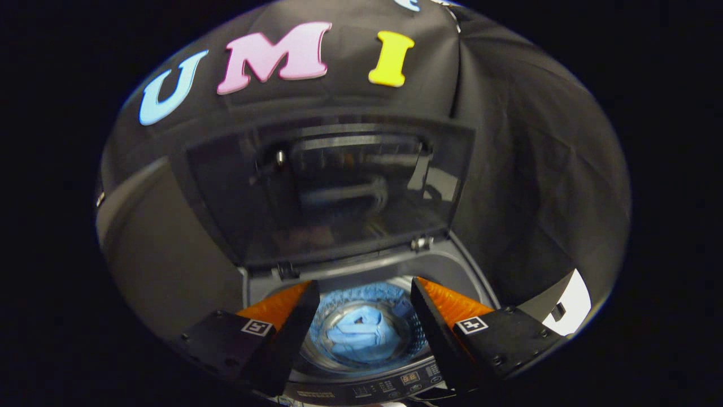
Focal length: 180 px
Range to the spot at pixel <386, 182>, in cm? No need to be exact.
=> 21 cm
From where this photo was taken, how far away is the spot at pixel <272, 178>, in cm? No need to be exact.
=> 17 cm
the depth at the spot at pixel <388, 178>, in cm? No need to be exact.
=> 21 cm
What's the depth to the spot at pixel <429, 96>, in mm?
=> 604 mm
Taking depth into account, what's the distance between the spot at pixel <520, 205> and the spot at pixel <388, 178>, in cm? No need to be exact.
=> 64 cm
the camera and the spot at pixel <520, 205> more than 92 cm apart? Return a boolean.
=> false
